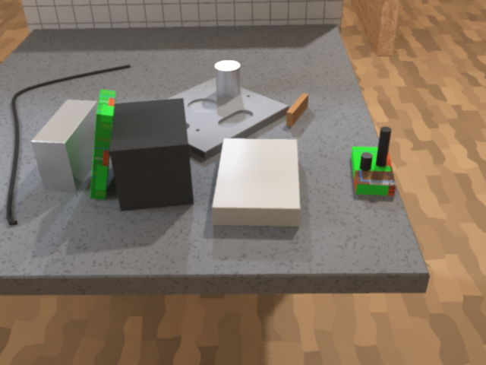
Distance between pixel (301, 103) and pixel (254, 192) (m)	0.25
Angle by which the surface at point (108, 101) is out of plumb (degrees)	77
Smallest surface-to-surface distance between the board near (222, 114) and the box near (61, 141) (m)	0.07
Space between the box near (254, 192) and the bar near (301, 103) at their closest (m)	0.08
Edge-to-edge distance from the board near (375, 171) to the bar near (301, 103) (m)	0.12
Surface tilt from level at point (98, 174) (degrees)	90
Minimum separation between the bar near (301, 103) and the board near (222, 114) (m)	0.01
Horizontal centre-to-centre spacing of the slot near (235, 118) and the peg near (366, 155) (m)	0.23
